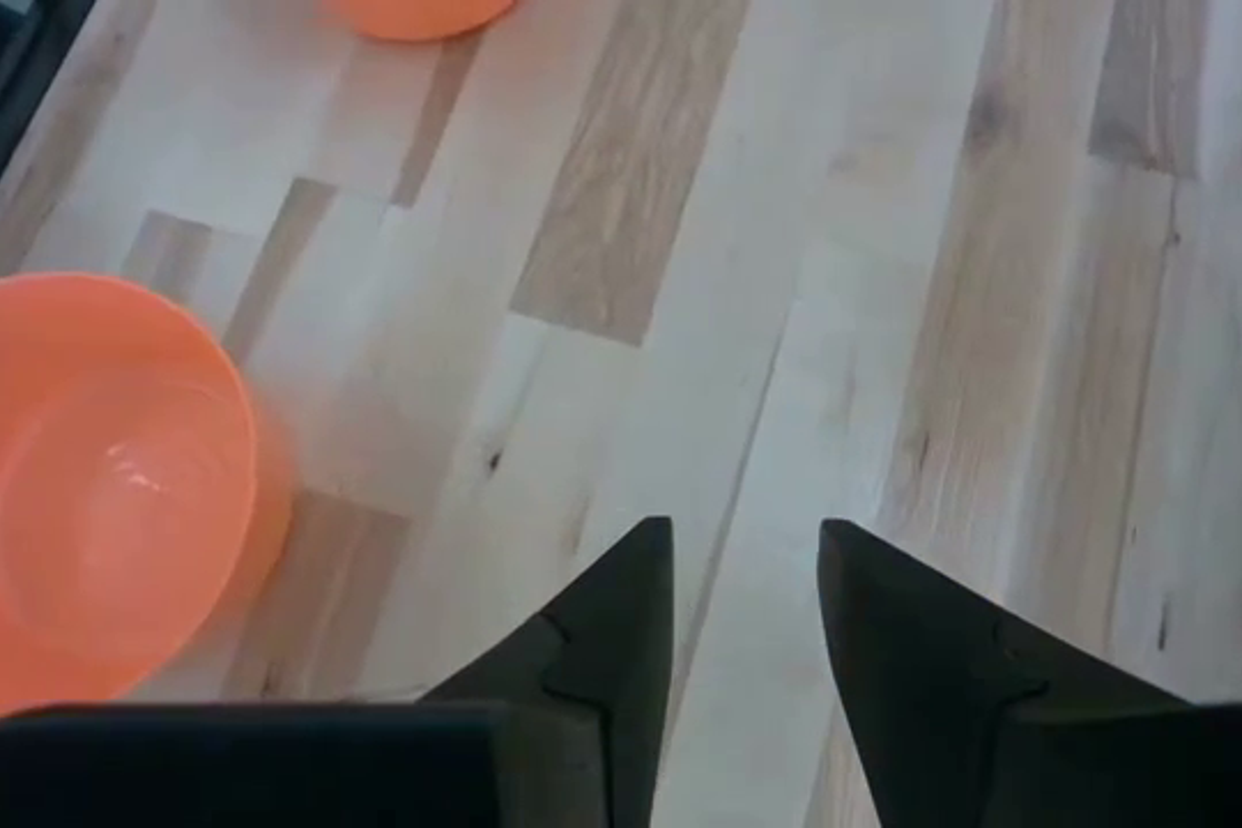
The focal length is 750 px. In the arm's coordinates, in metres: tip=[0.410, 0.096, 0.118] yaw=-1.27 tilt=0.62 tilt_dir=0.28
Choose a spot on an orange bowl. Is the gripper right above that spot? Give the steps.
Orange bowl: at (116, 481)
Going straight down, the gripper lands at: (697, 585)
Gap right in the image ≈ -0.182 m
Gap up in the image ≈ 0.030 m
Image right, in the arm's axes = (cos(yaw), sin(yaw)) = (cos(-1.27), sin(-1.27)) = (0.296, -0.955)
Image up, in the arm's axes = (-sin(yaw), cos(yaw)) = (0.955, 0.296)
Move = gap right × image right + gap up × image up = -0.182 × (0.296, -0.955) + 0.030 × (0.955, 0.296) = (-0.025, 0.183) m
Target = tip + move = (0.410, 0.096) + (-0.025, 0.183) = (0.385, 0.279) m
Length of the move = √((-0.025)² + 0.183²) = 0.185 m
Lined up (within 0.02 m)? 0.185 ≥ 0.02, so no
